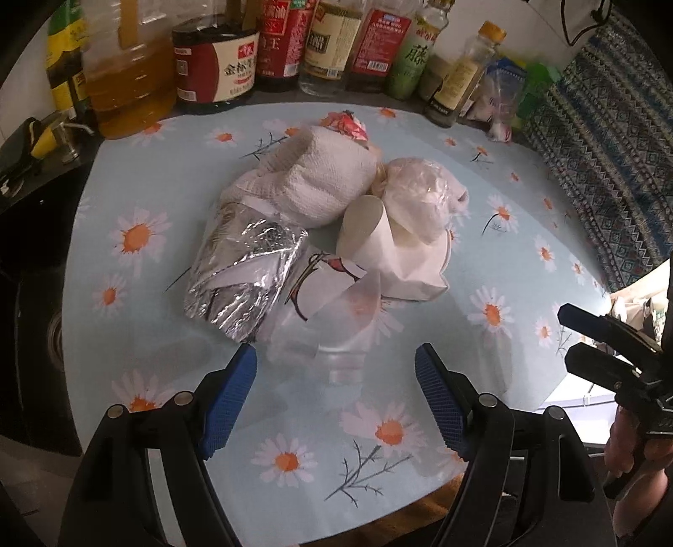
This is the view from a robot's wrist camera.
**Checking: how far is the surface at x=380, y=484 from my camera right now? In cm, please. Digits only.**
14.4

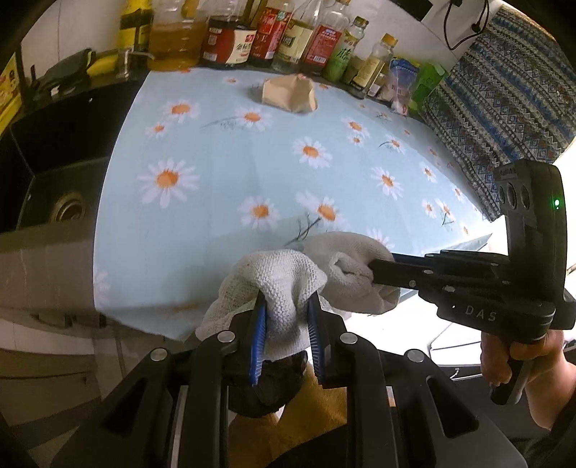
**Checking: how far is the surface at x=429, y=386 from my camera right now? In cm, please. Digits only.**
5.1

